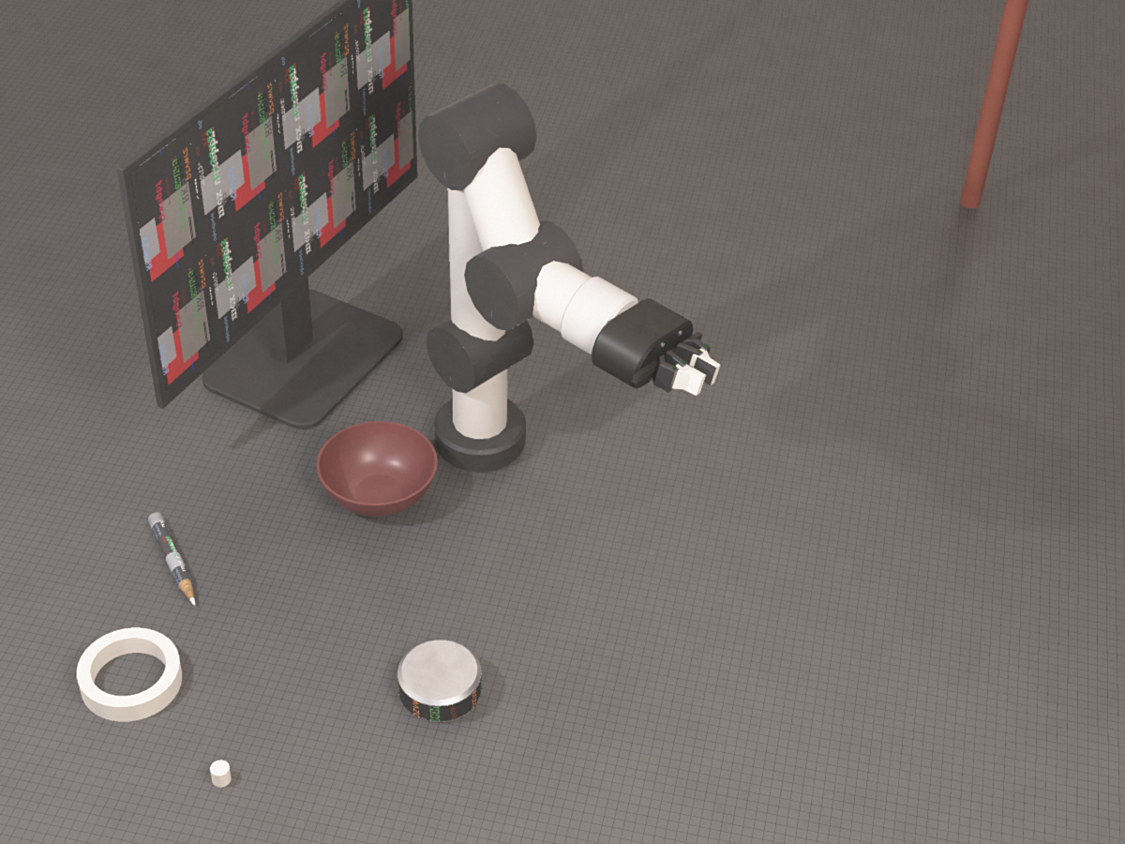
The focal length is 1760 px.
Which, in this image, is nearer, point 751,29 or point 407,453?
point 407,453

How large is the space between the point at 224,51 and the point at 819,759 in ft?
4.961

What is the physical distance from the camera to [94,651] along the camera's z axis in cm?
180.6

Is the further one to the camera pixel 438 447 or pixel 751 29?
pixel 751 29

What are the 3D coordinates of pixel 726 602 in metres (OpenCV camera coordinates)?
(0.178, 0.196, 1.912)

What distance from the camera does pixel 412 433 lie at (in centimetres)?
202.3

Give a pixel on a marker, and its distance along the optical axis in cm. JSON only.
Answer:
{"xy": [172, 554], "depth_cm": 191.6}

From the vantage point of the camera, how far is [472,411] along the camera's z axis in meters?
2.009

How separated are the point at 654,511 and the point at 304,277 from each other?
1.656 feet

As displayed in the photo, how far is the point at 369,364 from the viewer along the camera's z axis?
2.164 m

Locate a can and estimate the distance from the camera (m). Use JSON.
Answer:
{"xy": [439, 681], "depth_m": 1.777}

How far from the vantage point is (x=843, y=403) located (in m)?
2.153

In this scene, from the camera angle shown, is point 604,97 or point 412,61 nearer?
point 412,61

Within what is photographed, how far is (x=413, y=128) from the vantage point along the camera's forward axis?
220.8 centimetres

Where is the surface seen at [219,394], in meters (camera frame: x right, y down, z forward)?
(-0.413, -0.033, 2.123)

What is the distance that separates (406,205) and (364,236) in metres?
0.089

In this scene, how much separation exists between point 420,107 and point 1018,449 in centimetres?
103.1

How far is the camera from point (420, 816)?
5.580ft

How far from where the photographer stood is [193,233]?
186.1 cm
